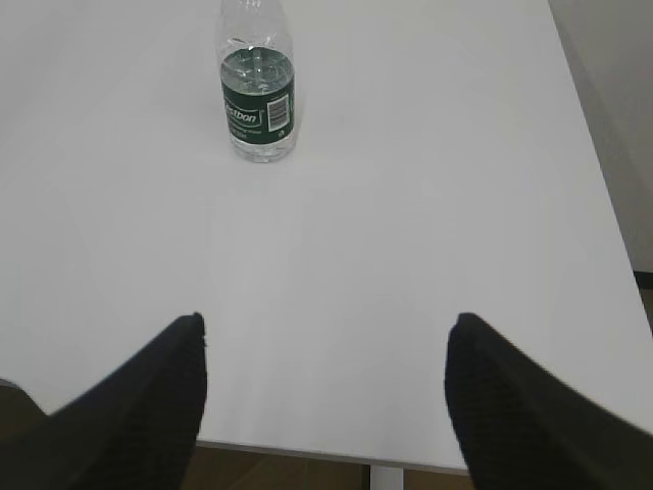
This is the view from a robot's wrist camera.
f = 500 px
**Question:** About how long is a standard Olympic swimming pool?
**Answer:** 50 metres

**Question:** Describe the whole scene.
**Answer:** A clear plastic bottle with a green label stands on a plain white table, near the far side. Two dark gripper fingers reach in from the bottom of the view, and the rest of the tabletop is empty.

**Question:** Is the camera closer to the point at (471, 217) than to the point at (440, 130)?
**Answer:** Yes

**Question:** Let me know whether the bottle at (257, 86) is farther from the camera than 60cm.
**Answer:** No

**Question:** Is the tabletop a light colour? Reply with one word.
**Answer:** Yes

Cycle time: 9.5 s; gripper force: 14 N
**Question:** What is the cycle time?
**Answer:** The cycle time is 9.5 s.

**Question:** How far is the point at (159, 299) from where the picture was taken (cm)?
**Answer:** Approx. 36.9cm

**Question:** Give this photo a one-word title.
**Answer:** Bottle

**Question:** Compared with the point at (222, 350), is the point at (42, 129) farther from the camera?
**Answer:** Yes

